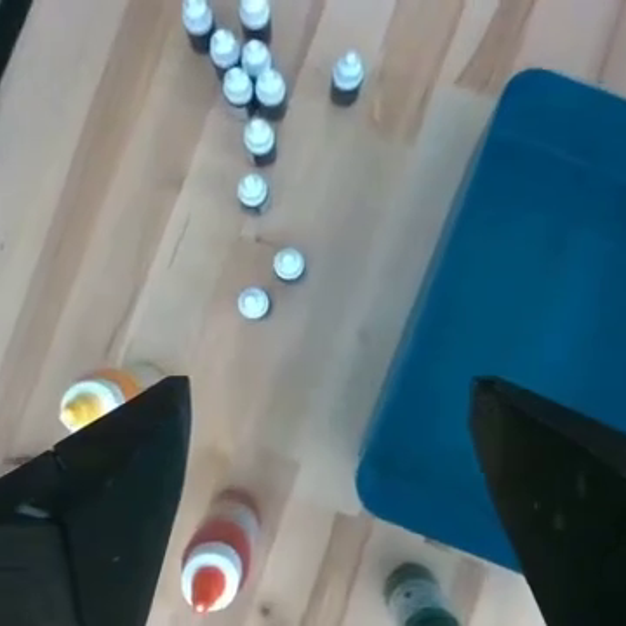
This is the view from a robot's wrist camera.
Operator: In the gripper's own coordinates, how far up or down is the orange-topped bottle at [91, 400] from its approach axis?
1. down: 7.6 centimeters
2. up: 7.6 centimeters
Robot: 1. down: 7.6 centimeters
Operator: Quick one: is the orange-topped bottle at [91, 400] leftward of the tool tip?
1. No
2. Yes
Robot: 2. Yes
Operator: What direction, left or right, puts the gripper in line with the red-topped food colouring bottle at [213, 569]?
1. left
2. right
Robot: 1. left
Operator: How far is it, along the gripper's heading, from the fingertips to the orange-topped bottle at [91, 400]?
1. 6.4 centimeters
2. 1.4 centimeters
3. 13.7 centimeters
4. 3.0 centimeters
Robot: 3. 13.7 centimeters
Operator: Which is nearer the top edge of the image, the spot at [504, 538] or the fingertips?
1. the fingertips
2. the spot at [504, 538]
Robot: 1. the fingertips
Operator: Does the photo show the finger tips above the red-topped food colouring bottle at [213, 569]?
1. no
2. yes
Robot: 2. yes
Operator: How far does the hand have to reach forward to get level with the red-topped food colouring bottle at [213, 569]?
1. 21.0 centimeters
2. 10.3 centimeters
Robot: 2. 10.3 centimeters
